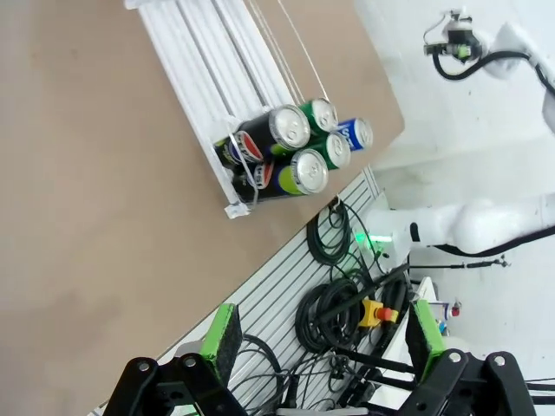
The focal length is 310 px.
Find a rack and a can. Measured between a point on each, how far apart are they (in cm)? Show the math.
Rack: pixel (228, 80), depth ≈ 47.0 cm
Can: pixel (355, 129), depth ≈ 45.6 cm
Offset in the image plane ≈ 21.5 cm
Depth offset = 47.0 - 45.6 = 1.4 cm
Distance = √(offset in the image plane² + depth offset²) = √(21.5² + 1.4²) = 21.5 cm
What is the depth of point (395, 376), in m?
0.850
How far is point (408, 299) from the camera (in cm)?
105.5
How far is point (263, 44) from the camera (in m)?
0.526
